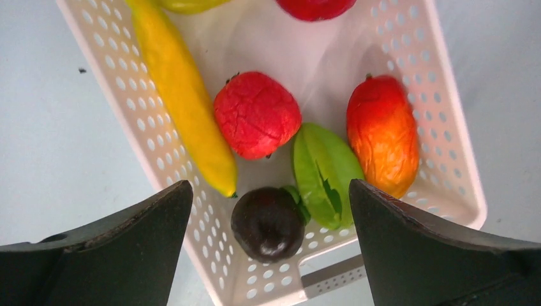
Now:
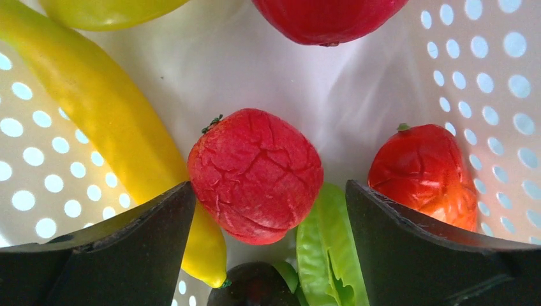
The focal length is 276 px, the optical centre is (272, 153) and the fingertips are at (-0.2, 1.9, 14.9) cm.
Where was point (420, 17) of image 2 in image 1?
[370, 12]
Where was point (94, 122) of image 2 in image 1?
[166, 72]
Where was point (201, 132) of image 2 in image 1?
[225, 82]
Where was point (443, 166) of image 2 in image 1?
[392, 98]
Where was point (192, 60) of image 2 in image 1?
[227, 40]
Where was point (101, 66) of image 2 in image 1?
[175, 36]
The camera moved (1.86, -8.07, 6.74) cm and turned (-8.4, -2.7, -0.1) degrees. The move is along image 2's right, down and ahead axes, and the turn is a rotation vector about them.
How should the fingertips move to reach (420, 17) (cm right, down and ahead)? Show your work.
Match in image 1: (370, 12)
Lens distortion: small
With the camera's turn undone = (370, 12) rotated by (8.4, 2.7, 0.1) degrees = (395, -47)
Shift in y = -47 - 17 = -64 px
Pixels from centre = -47 - 153 = -200 px
Depth = (focal length * move down - pixels from centre * move ahead) / shift = (276 * (-8.07) - (-200) * 6.74) / (-64) = (-2227.32 - (-1348)) / (-64) = -879.32 / (-64) = 13.7 cm
Right of the camera = (x - centre x) * depth / focal length = (420 - 272) * 13.7 / 276 = 7.3 cm
Down from the camera = (y - centre y) * depth / focal length = (17 - 153) * 13.7 / 276 = -6.8 cm
From the fingertips = (right, down, depth) - fingertips = (7.3, -6.8, 13.7) - (-0.2, 1.9, 14.9) = (7.5, -8.7, -1.2) cm
Between the fingers? no
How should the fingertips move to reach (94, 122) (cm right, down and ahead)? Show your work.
Match in image 1: (166, 72)
Lens distortion: small
With the camera's turn undone = (166, 72) rotated by (8.4, 2.7, 0.1) degrees = (175, 27)
Shift in y = 27 - 122 = -95 px
Pixels from centre = 27 - 153 = -126 px
Depth = (focal length * move down - pixels from centre * move ahead) / shift = (276 * (-8.07) - (-126) * 6.74) / (-95) = (-2227.32 - (-849.24)) / (-95) = -1378.08 / (-95) = 14.5 cm
Right of the camera: about -9.5 cm
Down from the camera: about -1.7 cm
From the fingertips = (right, down, depth) - fingertips = (-9.5, -1.7, 14.5) - (-0.2, 1.9, 14.9) = (-9.3, -3.6, -0.4) cm
Between the fingers? no
